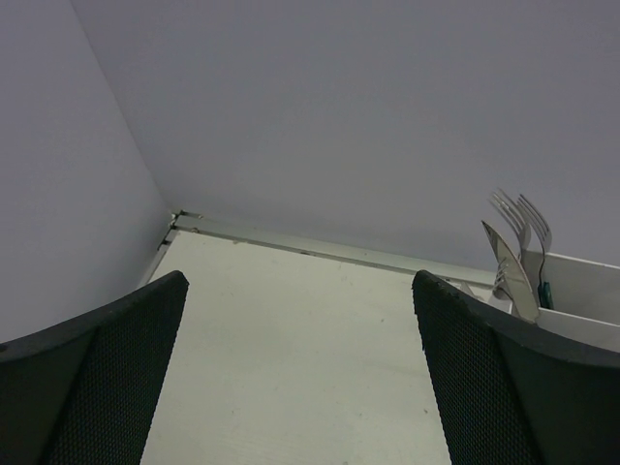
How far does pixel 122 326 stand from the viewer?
0.345 feet

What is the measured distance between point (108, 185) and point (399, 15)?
1.266 feet

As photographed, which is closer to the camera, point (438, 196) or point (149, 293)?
point (149, 293)

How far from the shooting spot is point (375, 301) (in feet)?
1.559

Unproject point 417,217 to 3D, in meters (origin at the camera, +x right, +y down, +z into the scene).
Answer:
(0.128, -0.023, 0.477)

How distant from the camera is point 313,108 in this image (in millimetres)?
399

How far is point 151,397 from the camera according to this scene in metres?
0.121

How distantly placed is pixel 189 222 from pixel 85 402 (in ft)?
1.704

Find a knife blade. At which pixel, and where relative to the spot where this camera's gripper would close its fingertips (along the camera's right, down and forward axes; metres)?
(509, 262), offset (0.174, -0.002, 0.174)

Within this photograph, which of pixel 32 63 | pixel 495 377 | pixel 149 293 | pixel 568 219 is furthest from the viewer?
pixel 568 219

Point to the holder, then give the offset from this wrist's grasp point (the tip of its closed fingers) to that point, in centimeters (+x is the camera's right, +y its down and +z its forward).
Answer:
[581,291], offset (26.5, 2.9, 21.3)

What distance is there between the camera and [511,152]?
37.5 centimetres

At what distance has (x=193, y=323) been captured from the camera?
0.467 metres

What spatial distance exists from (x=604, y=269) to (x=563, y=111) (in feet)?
0.485

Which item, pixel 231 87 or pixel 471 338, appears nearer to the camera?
pixel 471 338

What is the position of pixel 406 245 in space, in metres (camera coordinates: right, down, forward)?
(0.124, 0.014, 0.520)

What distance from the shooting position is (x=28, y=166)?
0.364 m

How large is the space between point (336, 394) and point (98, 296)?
0.323m

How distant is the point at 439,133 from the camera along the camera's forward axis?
1.251 feet
